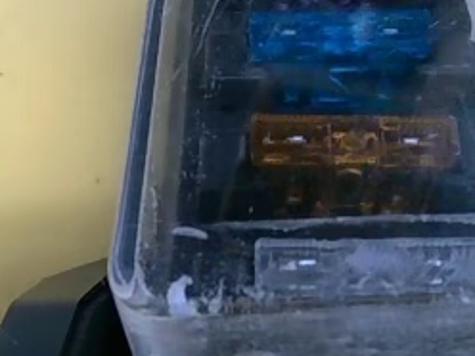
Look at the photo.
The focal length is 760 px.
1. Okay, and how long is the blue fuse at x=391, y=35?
0.020 m
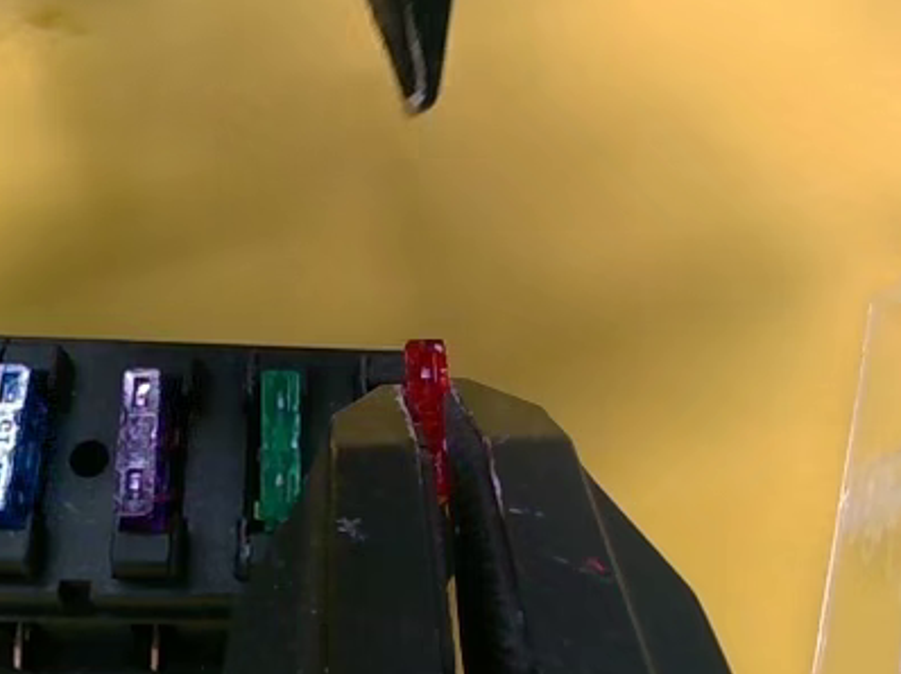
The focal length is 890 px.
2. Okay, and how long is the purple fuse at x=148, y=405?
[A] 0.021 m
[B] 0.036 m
[A] 0.021 m
